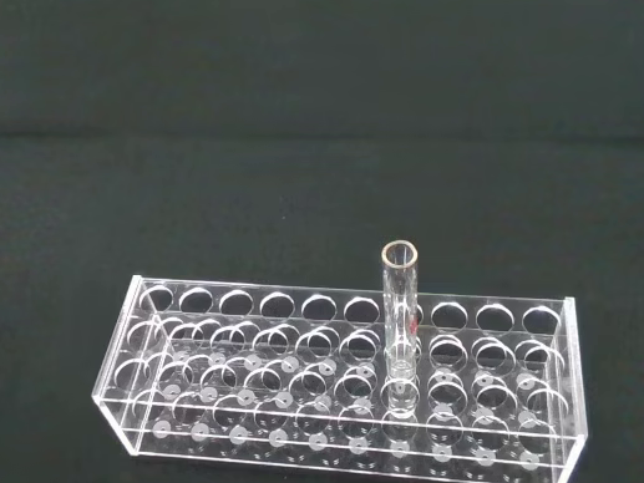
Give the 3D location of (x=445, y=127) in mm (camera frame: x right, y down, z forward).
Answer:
(98, -91, 610)

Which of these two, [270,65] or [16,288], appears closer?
[16,288]

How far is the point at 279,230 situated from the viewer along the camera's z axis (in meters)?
0.556

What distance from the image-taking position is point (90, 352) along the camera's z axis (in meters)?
0.502

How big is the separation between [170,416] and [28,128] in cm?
32.0

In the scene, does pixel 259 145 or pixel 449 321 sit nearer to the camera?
pixel 449 321

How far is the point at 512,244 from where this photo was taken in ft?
1.747

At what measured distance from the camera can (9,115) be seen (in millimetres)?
661

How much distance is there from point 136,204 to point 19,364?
14.9 cm

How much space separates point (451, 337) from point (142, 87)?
0.390 meters

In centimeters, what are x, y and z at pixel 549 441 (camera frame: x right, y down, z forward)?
(12.3, 10.8, 41.5)

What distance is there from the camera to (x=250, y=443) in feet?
1.480

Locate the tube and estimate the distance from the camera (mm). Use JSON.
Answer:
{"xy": [401, 318], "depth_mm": 375}

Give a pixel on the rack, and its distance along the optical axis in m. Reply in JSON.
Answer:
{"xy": [335, 386], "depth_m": 0.444}

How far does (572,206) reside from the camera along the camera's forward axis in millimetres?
550

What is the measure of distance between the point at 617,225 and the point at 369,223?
17.1cm

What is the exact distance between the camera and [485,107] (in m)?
0.621

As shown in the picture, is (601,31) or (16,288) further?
(601,31)

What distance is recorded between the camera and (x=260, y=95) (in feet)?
2.139
